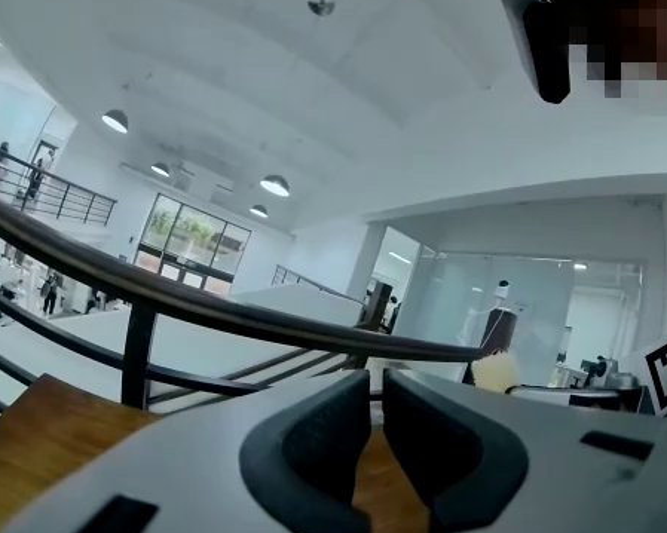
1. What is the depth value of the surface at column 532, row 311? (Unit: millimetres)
~2427mm
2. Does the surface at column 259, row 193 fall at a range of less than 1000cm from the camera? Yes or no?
Yes
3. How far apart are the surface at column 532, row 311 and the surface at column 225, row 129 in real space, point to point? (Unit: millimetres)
~6492mm
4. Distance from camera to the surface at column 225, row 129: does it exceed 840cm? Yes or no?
No
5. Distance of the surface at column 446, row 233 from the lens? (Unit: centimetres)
~390.2cm
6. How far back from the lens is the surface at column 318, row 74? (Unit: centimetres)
~264.4cm
